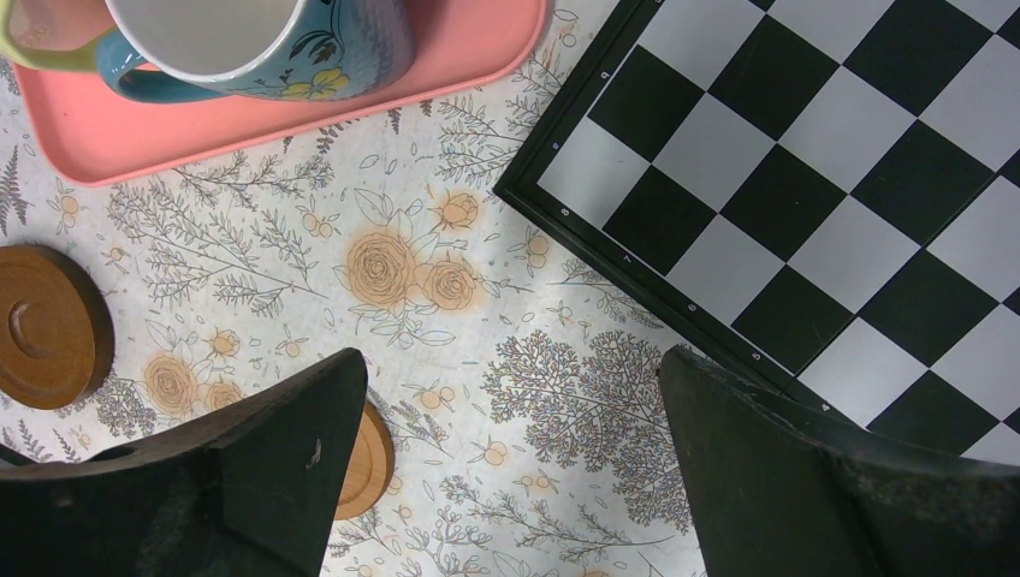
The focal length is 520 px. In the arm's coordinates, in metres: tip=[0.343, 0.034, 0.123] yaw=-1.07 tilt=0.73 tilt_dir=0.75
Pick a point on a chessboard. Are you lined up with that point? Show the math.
Chessboard: at (766, 162)
Spot straight below the gripper: (567, 291)
Error right in the image ≈ 0.085 m
Error up in the image ≈ 0.059 m
Image right, in the arm's axes = (cos(yaw), sin(yaw)) = (cos(-1.07), sin(-1.07)) = (0.480, -0.877)
Image up, in the arm's axes = (-sin(yaw), cos(yaw)) = (0.877, 0.480)
Move = error right · image right + error up · image up = 0.085 · (0.480, -0.877) + 0.059 · (0.877, 0.480) = (0.093, -0.046) m
Target = tip + move = (0.343, 0.034) + (0.093, -0.046) = (0.436, -0.012) m
Length of the move = √(0.093² + (-0.046)²) = 0.104 m
Lined up (within 0.02 m)? 0.104 ≥ 0.02, so no
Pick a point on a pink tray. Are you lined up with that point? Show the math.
Pink tray: at (111, 138)
Spot straight below the gripper: (567, 291)
Error right in the image ≈ -0.270 m
Error up in the image ≈ 0.085 m
Image right, in the arm's axes = (cos(yaw), sin(yaw)) = (cos(-1.07), sin(-1.07)) = (0.480, -0.877)
Image up, in the arm's axes = (-sin(yaw), cos(yaw)) = (0.877, 0.480)
Move = error right · image right + error up · image up = -0.270 · (0.480, -0.877) + 0.085 · (0.877, 0.480) = (-0.055, 0.278) m
Target = tip + move = (0.343, 0.034) + (-0.055, 0.278) = (0.288, 0.312) m
Length of the move = √((-0.055)² + 0.278²) = 0.283 m
Lined up (within 0.02 m)? 0.283 ≥ 0.02, so no
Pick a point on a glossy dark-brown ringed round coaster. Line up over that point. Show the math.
Glossy dark-brown ringed round coaster: at (54, 315)
Spot straight below the gripper: (567, 291)
Error right in the image ≈ -0.328 m
Error up in the image ≈ -0.023 m
Image right, in the arm's axes = (cos(yaw), sin(yaw)) = (cos(-1.07), sin(-1.07)) = (0.480, -0.877)
Image up, in the arm's axes = (-sin(yaw), cos(yaw)) = (0.877, 0.480)
Move = error right · image right + error up · image up = -0.328 · (0.480, -0.877) + (-0.023) · (0.877, 0.480) = (-0.178, 0.277) m
Target = tip + move = (0.343, 0.034) + (-0.178, 0.277) = (0.165, 0.311) m
Length of the move = √((-0.178)² + 0.277²) = 0.329 m
Already lined up (within 0.02 m)? 0.329 ≥ 0.02, so no
